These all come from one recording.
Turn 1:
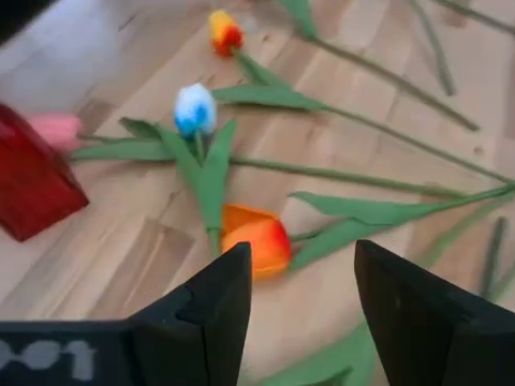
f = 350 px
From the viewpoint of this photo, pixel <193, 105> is 26.5 cm away.
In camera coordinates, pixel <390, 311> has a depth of 8.0 cm.
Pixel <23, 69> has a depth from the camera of 34.8 cm.
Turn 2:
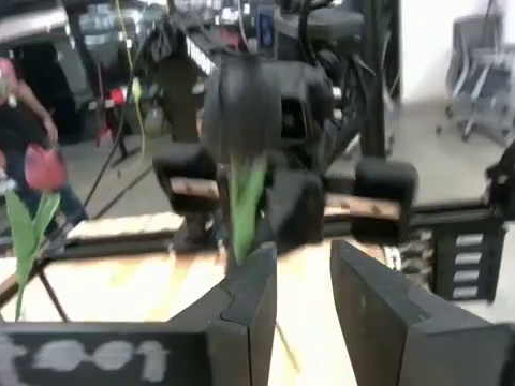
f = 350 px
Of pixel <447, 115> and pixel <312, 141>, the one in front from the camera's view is pixel <312, 141>.
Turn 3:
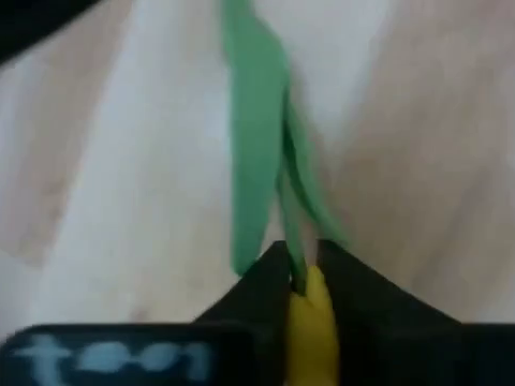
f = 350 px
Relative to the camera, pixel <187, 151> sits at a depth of 12.5 cm.
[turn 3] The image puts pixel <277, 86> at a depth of 11.3 cm.
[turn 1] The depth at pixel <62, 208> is 24.2 cm.
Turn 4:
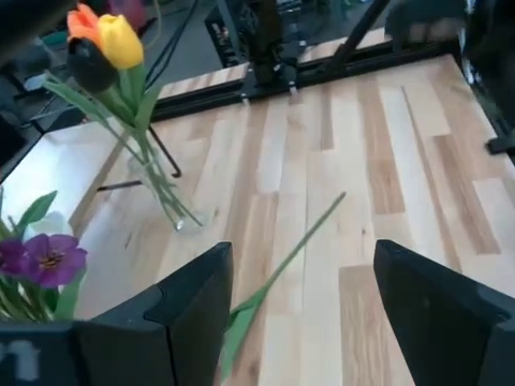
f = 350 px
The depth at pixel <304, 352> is 36.4 cm.
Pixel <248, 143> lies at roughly 66.1 cm from the camera.
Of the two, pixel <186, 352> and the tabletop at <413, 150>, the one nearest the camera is pixel <186, 352>.
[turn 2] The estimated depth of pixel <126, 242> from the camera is 79.5 cm.
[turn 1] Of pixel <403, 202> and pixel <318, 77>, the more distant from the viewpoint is pixel <318, 77>.
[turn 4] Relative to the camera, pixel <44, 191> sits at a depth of 48.2 cm.
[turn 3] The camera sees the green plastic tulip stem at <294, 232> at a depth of 11.4 cm.
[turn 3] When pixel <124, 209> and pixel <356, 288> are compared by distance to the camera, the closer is pixel <356, 288>.
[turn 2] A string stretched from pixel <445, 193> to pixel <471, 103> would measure 153.6 cm.
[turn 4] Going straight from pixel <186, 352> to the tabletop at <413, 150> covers 51.1 cm.
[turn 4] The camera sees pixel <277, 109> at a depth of 70.9 cm.
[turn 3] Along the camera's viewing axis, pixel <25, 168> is 14.2 cm out.
